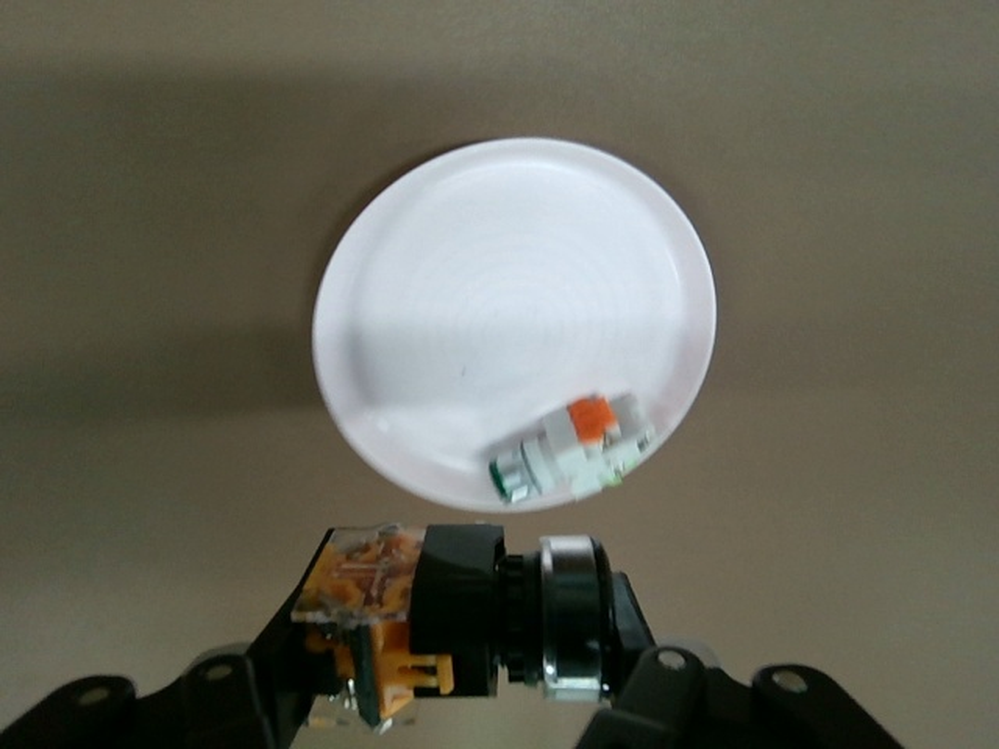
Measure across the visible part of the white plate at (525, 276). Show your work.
True size ≈ 18.2 cm
Edge pixels: (339, 424), (687, 222)
Apparent size = √((687 - 339)² + (424 - 222)²) = 402 px
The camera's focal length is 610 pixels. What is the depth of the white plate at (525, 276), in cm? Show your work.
Depth = focal length × true size / apparent size = 610 × 18.2 / 402 = 27.6 cm
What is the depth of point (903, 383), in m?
0.33
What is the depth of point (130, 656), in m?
0.36
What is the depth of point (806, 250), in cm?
28.8
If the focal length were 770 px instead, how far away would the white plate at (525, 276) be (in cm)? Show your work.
Depth = focal length × true size / apparent size = 770 × 18.2 / 402 = 34.9 cm
